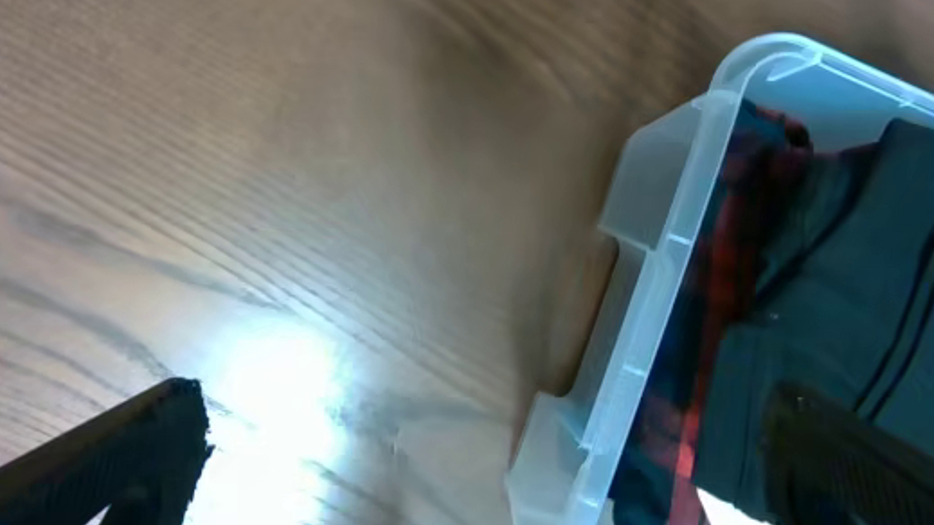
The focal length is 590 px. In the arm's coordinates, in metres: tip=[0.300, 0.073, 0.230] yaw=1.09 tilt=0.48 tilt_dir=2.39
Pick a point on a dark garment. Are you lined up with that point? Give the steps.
Dark garment: at (893, 320)
Where the gripper would land: (409, 265)
Error right in the picture: about 0.170 m
Error up in the picture: about -0.006 m
Picture right, in the arm's axes = (cos(yaw), sin(yaw)) = (cos(1.09), sin(1.09)) = (0.462, 0.887)
Picture up, in the arm's axes = (-sin(yaw), cos(yaw)) = (-0.887, 0.462)
Move = error right * picture right + error up * picture up = 0.170 * (0.462, 0.887) + (-0.006) * (-0.887, 0.462) = (0.084, 0.148) m
Goal = tip + move = (0.300, 0.073) + (0.084, 0.148) = (0.384, 0.221) m
Length of the move = sqrt(0.084^2 + 0.148^2) = 0.170 m
Lined up (within 0.02 m)? 0.170 >= 0.02, so no
